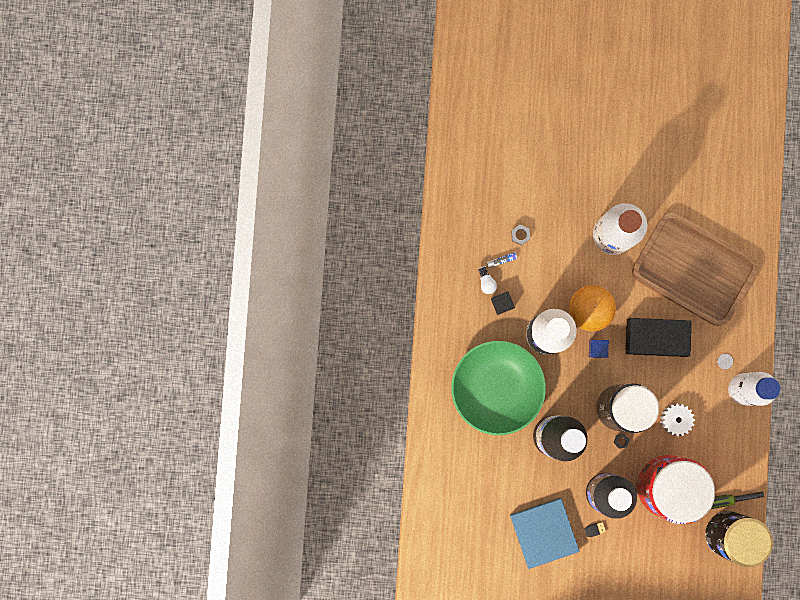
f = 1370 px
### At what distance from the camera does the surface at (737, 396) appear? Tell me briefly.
Around 6.3 ft.

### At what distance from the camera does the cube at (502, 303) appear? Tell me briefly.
Around 6.4 ft.

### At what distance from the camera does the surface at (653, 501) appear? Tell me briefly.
Around 6.1 ft.

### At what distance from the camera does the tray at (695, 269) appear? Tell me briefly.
Around 6.5 ft.

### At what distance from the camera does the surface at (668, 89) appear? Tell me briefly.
Around 6.6 ft.

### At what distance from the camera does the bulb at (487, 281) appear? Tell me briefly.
Around 6.5 ft.

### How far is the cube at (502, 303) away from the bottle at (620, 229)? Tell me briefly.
They're about 0.7 ft apart.

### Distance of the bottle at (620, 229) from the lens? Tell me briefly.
Roughly 6.1 ft.

